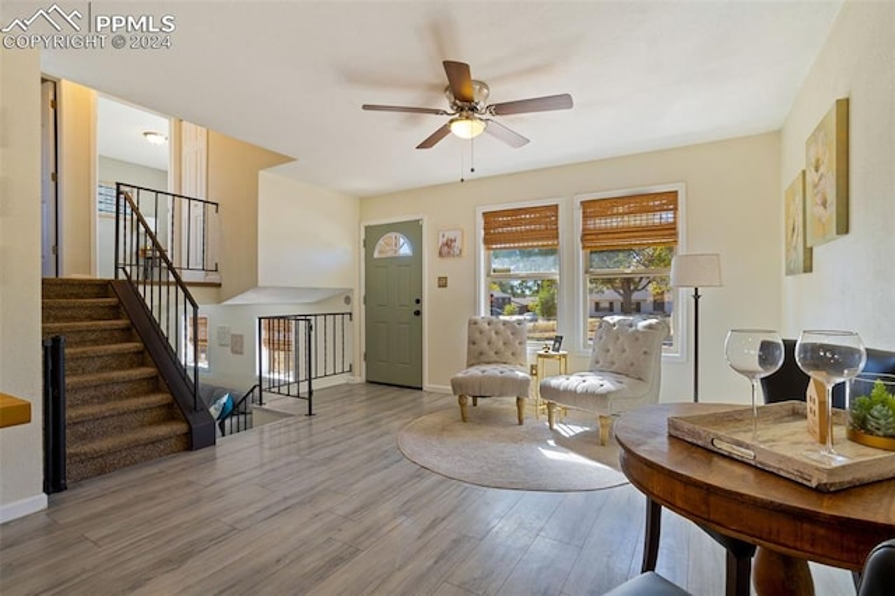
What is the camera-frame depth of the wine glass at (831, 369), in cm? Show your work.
Edges: (830, 330), (830, 455)
Actual size across the line of sight ≈ 26.2 cm
Apparent size = 455 - 330 = 125 px
Focal length ≈ 410 px
Depth = focal length * actual size / apparent size = 410 * 26.2 / 125 = 85.9 cm
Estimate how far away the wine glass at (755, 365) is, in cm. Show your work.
Edges: (753, 329), (753, 438)
Actual size across the line of sight ≈ 26.5 cm
Apparent size = 438 - 329 = 109 px
Depth = focal length * actual size / apparent size = 410 * 26.5 / 109 = 99.7 cm
